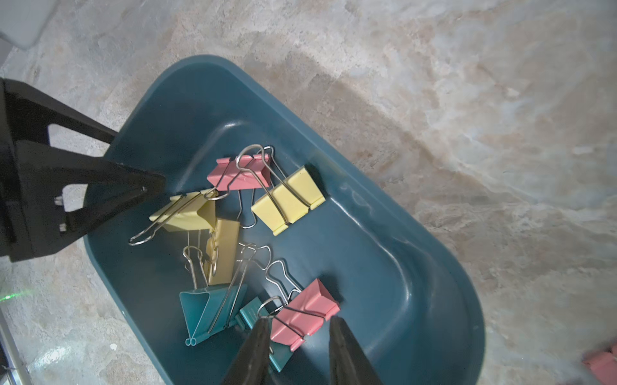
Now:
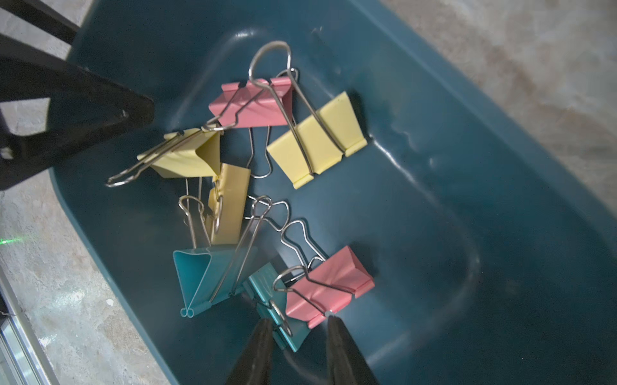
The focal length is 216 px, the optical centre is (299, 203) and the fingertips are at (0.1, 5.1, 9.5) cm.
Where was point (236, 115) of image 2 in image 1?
[228, 185]
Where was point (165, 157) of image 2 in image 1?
[173, 217]
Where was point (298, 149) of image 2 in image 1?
[274, 207]
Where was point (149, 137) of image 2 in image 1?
[159, 199]
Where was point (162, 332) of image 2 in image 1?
[170, 361]
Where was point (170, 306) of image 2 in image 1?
[175, 339]
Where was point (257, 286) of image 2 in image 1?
[247, 317]
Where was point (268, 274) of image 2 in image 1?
[255, 307]
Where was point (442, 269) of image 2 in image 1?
[388, 291]
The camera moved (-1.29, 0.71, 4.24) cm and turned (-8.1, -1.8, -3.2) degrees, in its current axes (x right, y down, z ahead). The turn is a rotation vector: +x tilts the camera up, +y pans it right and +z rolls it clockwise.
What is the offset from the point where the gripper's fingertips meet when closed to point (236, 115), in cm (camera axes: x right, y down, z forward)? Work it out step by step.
Same point in image 1: (228, 185)
Lens distortion: small, but non-square pixels can throw off triangulation
Estimated depth ≈ 13.5 cm
Right of the camera ≈ -3.9 cm
Down from the camera ≈ -5.2 cm
From the fingertips = (right, down, depth) - fingertips = (-3.9, -5.2, 13.5) - (0.1, 5.1, 9.5) = (-4.0, -10.3, 4.0) cm
Between the fingers? no
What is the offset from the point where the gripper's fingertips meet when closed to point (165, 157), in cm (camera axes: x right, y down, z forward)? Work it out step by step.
Same point in image 1: (173, 217)
Lens distortion: small, but non-square pixels can throw off triangulation
Estimated depth ≈ 14.2 cm
Right of the camera = (x - centre x) * depth / focal length = (165 - 299) * 14.2 / 216 = -8.8 cm
Down from the camera = (y - centre y) * depth / focal length = (157 - 203) * 14.2 / 216 = -3.0 cm
From the fingertips = (right, down, depth) - fingertips = (-8.8, -3.0, 14.2) - (0.1, 5.1, 9.5) = (-8.9, -8.1, 4.7) cm
Between the fingers? no
